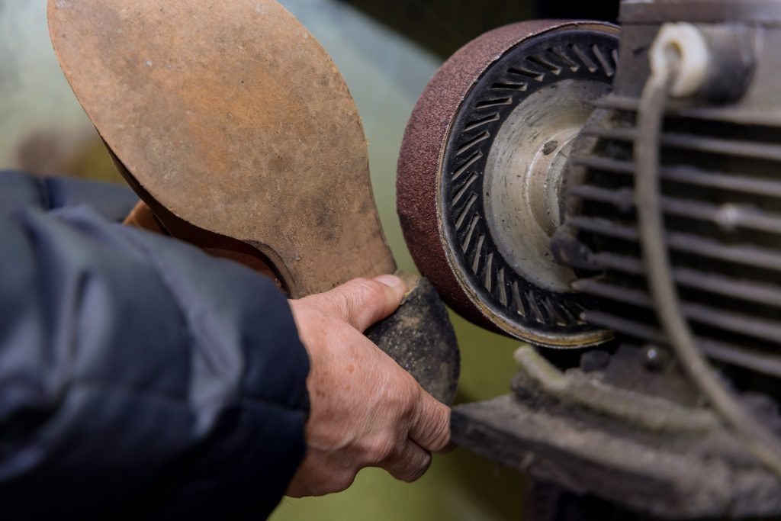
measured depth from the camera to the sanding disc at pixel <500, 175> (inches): 21.3
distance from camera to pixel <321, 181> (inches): 21.0
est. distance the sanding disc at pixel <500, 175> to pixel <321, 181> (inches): 3.6
